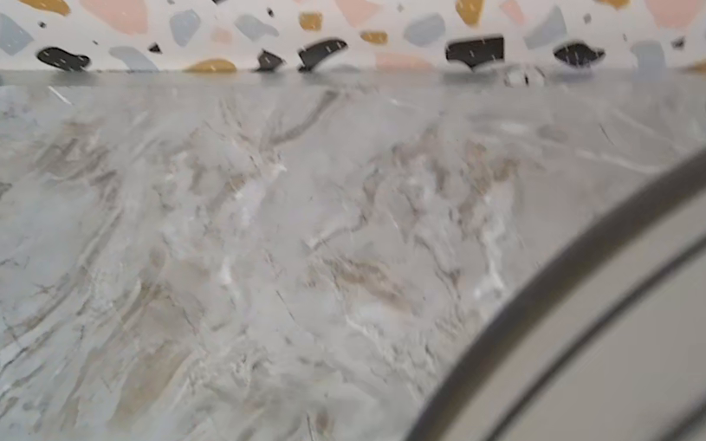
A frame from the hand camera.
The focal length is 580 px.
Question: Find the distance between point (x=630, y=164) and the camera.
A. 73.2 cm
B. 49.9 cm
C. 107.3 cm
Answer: B

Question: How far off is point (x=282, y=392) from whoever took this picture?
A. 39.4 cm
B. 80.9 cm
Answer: A

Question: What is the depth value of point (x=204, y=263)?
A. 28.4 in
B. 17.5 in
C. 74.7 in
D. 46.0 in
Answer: B

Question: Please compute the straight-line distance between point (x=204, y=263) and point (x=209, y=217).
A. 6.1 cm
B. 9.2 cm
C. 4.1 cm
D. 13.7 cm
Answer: C

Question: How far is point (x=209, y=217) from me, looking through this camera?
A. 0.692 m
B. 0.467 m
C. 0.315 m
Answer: B

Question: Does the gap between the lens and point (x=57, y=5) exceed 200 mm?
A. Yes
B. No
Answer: A

